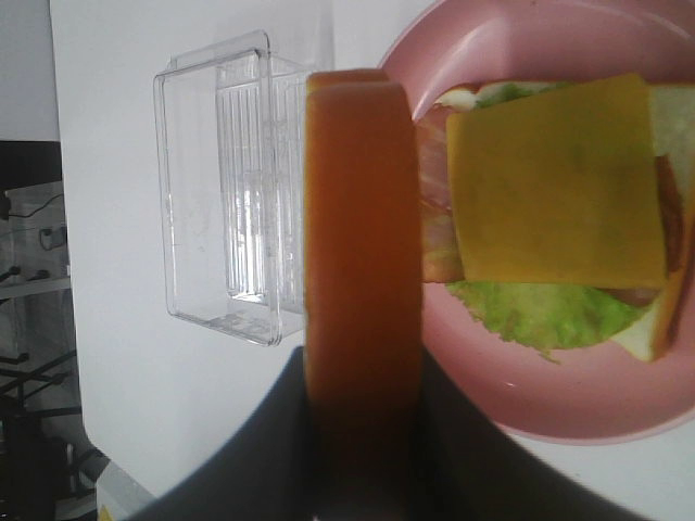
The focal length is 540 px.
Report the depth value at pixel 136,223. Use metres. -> 0.559m
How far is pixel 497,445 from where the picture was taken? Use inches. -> 3.0in
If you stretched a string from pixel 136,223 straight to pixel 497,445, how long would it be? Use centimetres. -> 54.0cm
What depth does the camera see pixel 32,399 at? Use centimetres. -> 255.3cm
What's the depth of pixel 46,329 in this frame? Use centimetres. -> 268.7cm
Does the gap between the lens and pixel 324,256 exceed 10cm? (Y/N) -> N
